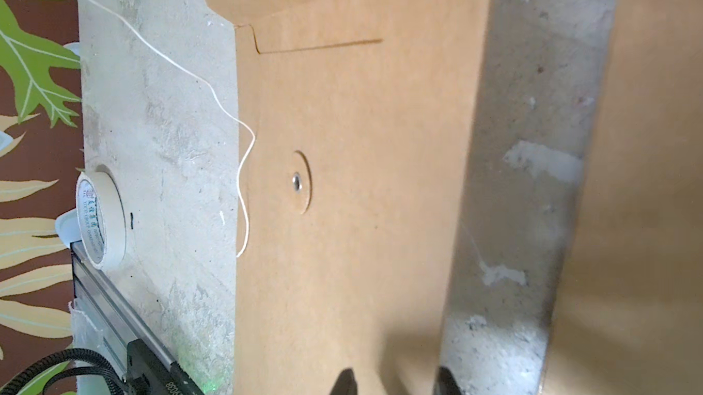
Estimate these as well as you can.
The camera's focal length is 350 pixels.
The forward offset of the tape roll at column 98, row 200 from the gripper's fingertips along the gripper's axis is 0.237 m.
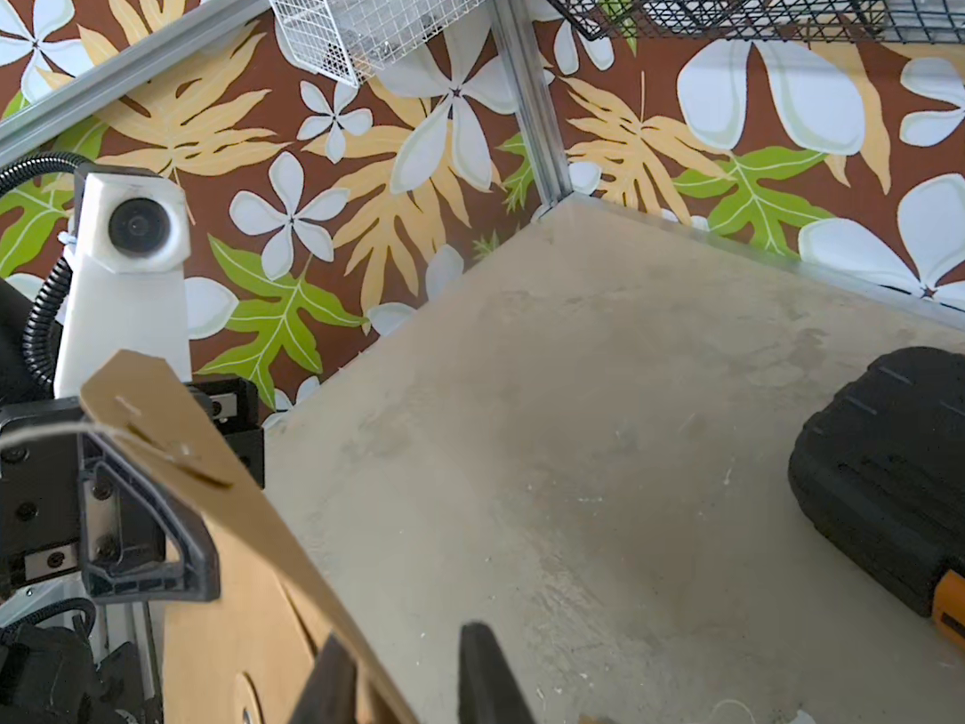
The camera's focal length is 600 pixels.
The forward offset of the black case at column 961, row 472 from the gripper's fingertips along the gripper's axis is 0.220 m.
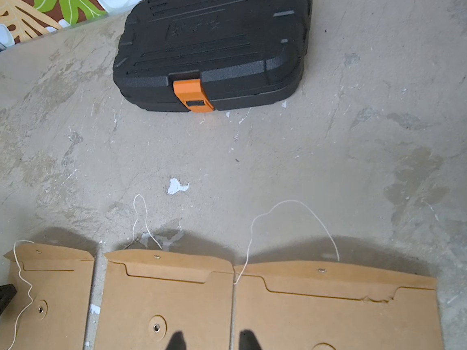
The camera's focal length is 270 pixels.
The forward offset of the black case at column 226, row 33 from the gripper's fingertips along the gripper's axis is 0.291 m.
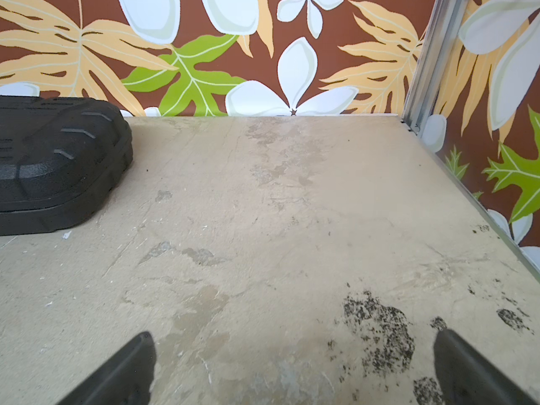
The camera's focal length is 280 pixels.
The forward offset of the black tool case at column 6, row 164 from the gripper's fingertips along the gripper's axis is 0.138 m.
